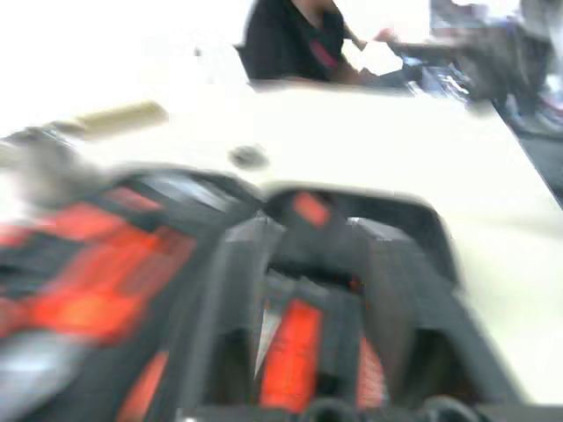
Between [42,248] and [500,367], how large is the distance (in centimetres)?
25.5

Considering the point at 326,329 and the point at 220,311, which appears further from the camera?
the point at 326,329

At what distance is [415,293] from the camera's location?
0.07m

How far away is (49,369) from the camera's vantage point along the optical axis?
15.2cm

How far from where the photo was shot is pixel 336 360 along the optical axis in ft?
0.53

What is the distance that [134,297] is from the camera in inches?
7.35

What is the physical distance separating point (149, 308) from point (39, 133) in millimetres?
281

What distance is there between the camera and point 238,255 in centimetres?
7.2

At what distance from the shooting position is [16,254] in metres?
0.22

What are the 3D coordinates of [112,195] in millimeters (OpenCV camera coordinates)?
(-141, -14, 288)

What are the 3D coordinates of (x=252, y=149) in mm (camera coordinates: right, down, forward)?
(-38, -82, 450)

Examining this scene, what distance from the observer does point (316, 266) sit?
22.0cm

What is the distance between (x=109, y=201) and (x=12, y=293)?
10.1 cm

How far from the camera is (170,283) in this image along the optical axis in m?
0.19

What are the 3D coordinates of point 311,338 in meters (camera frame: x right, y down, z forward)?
(0.015, 0.063, 0.171)

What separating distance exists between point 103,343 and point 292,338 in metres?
0.09

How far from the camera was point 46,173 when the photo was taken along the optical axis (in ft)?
1.08

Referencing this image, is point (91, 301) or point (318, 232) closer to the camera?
point (91, 301)

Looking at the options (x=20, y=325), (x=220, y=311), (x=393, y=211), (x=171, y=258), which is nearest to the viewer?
(x=220, y=311)

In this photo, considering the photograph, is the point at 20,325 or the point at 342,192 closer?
the point at 20,325

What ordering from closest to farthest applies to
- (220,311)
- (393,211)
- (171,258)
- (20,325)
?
(220,311), (20,325), (171,258), (393,211)

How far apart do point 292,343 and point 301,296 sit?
32 mm

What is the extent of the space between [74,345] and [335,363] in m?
0.12
